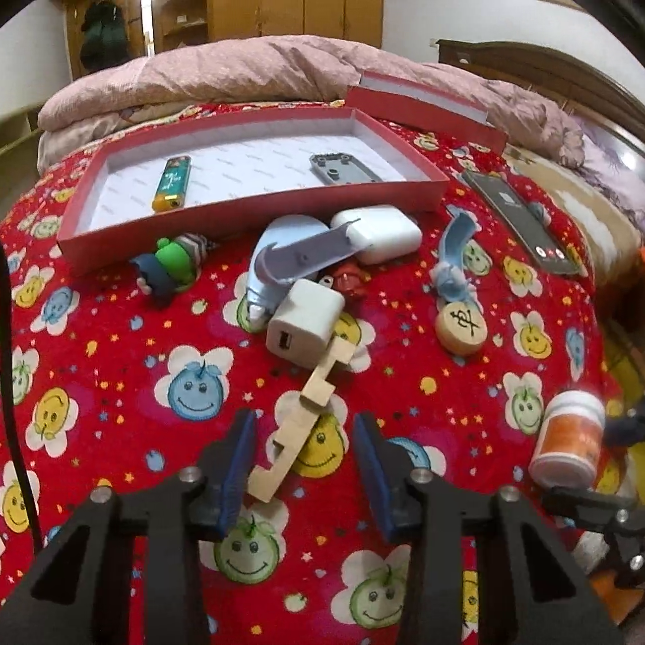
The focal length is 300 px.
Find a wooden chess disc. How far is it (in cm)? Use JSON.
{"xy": [460, 323], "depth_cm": 14.9}
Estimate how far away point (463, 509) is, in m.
0.063
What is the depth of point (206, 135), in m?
0.250
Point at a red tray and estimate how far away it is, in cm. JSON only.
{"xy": [245, 211], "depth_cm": 16.5}
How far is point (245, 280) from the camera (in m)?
0.164
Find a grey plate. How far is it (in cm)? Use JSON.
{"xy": [341, 169], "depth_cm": 23.0}
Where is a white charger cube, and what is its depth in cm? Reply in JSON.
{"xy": [305, 323], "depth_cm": 12.3}
